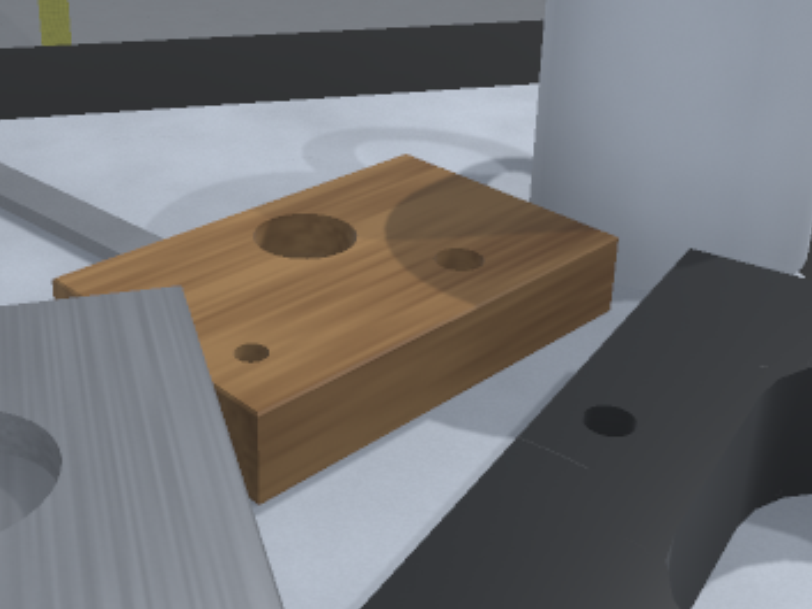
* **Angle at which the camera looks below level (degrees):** 29
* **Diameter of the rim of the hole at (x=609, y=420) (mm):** 9
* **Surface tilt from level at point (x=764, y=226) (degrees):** 90
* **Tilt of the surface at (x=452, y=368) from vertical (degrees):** 0
